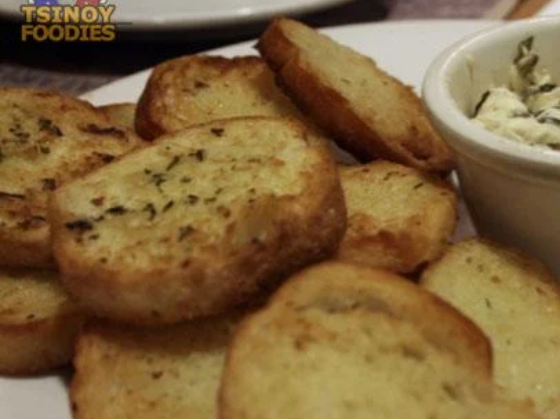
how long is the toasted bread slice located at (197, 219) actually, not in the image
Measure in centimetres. around 6.0 cm
